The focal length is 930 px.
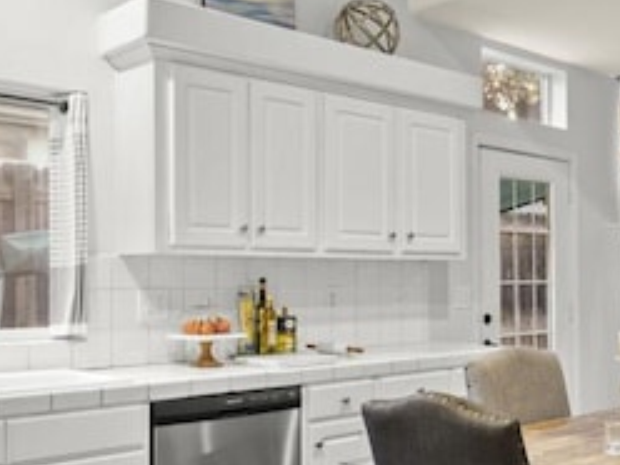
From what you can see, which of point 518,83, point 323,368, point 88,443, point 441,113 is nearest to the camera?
point 88,443

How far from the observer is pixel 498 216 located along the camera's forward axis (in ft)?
17.6

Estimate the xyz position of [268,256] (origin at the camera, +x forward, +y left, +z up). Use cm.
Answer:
(412, 17, -11)

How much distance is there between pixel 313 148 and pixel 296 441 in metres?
1.31

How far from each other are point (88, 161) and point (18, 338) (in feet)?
2.43

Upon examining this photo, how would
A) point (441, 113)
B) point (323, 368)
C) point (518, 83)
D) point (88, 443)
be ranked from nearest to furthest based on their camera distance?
point (88, 443)
point (323, 368)
point (441, 113)
point (518, 83)

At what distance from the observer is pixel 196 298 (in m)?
4.15

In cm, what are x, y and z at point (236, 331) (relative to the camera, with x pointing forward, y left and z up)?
(417, 31, -43)

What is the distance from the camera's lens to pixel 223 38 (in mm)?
3888

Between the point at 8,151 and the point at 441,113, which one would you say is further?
the point at 441,113

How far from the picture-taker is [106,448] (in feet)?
10.5

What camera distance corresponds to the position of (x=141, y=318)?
400 centimetres

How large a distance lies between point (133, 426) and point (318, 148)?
5.08ft

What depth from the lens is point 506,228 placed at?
17.8 feet

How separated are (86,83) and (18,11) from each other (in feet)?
1.14

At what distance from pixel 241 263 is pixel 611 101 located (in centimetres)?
313

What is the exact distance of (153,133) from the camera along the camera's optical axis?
3.78m

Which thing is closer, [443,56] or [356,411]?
[356,411]

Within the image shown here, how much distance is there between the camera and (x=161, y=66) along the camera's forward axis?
12.4ft

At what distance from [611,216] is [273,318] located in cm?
287

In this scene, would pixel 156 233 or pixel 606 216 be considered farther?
pixel 606 216

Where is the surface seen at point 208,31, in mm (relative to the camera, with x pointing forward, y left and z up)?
(3844, 379, 787)

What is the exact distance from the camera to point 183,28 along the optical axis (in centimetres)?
377
